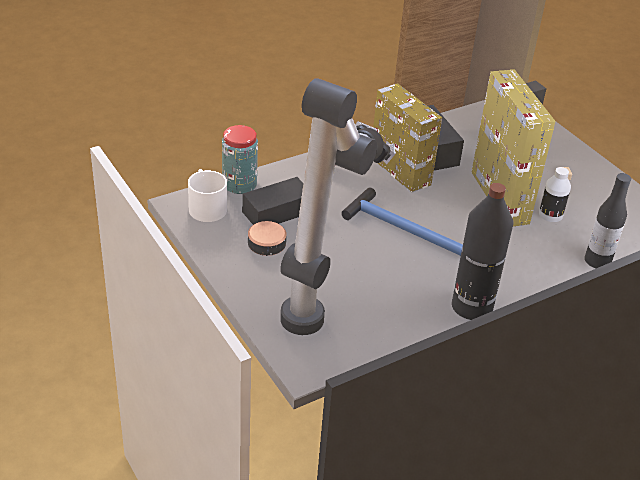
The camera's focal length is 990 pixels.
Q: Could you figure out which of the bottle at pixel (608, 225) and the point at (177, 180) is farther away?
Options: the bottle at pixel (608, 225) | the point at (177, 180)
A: the point at (177, 180)
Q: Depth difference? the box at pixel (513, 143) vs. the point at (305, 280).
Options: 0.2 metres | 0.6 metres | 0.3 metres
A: 0.3 metres
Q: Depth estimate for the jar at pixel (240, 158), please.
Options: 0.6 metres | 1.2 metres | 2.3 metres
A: 2.3 metres
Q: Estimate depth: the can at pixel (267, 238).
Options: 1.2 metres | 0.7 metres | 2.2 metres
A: 2.2 metres
